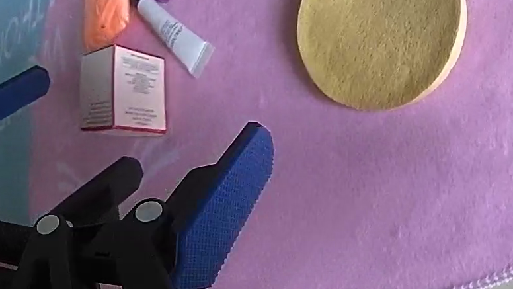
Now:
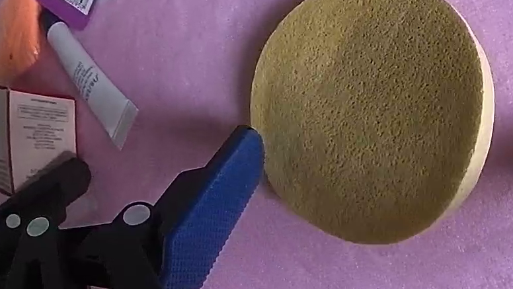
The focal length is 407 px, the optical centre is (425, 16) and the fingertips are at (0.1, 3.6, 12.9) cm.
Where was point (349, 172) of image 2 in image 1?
[376, 58]
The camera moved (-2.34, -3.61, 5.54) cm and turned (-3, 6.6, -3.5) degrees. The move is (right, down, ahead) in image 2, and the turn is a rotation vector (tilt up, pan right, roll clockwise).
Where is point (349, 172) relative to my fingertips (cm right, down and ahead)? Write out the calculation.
In image 1: (376, 58)
Lens distortion: noticeable, but triangulation still works here
With the camera's turn undone = (376, 58) rotated by (3, -6.6, 3.5) degrees = (326, 33)
Shift in y = 33 - 172 = -139 px
Pixels from centre = 33 - 16 = 17 px
Depth = (focal length × move down - pixels from centre × move ahead) / shift = (407 × (-3.61) - 17 × 5.54) / (-139) = (-1469.27 - 94.18) / (-139) = -1563.45 / (-139) = 11.2 cm
Right of the camera ≈ -2.2 cm
Down from the camera ≈ 4.6 cm
Offset = (right, down, depth) - fingertips = (-2.2, 4.6, 11.2) - (0.1, 3.6, 12.9) = (-2.3, 1.0, -1.7) cm
Between the fingers? maybe
